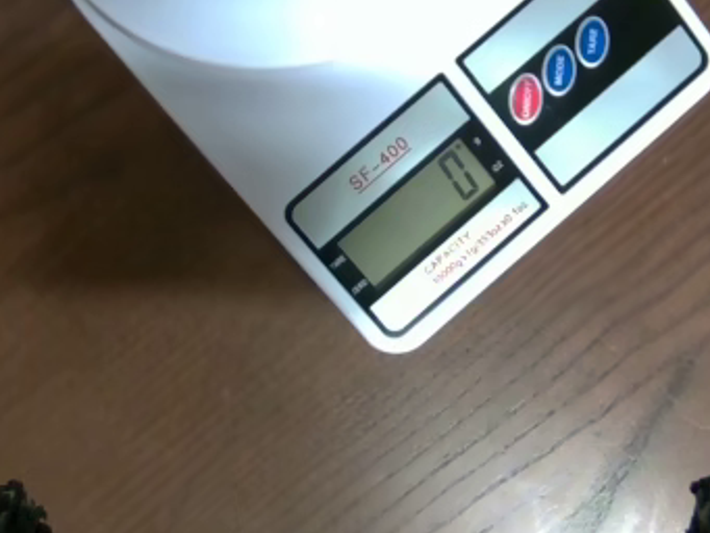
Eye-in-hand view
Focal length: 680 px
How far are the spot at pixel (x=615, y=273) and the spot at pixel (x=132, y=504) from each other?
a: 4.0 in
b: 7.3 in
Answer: b
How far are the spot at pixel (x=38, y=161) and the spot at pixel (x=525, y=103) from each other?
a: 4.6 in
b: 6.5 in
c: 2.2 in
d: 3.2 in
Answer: b
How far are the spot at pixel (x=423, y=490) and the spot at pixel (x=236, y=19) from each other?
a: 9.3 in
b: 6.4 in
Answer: b
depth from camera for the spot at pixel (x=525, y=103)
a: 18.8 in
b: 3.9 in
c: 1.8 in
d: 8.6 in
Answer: d
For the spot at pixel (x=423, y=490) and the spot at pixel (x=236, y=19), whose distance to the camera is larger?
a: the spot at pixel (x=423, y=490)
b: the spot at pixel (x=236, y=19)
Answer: a
